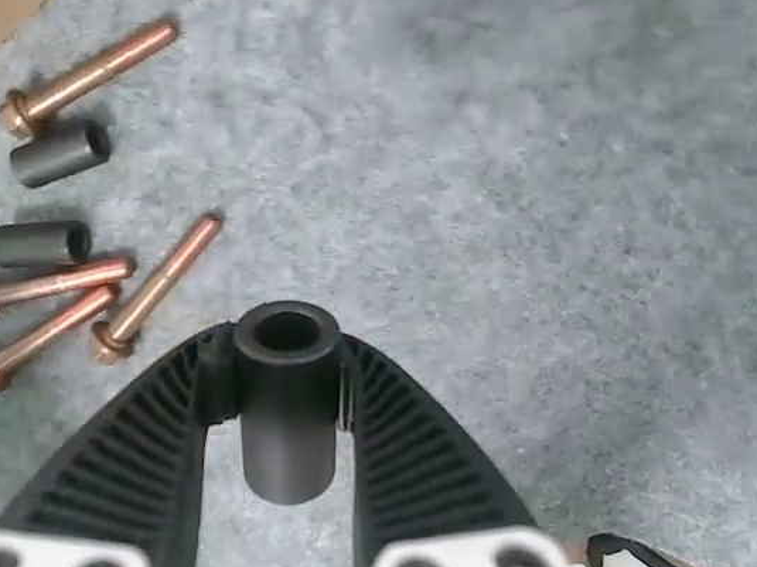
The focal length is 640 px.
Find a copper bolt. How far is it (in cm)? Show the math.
Pixel: (23, 112)
Edges: (1, 122), (168, 44)
Size in the image = sqrt((168 - 1)**2 + (122 - 44)**2) = 184 px
True size ~ 7.0 cm
Distance from the camera = focal length * true size / size in the image = 640 * 7.0 / 184 = 24.3 cm
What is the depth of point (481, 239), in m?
0.243
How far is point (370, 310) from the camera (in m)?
0.254
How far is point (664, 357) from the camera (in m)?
0.240
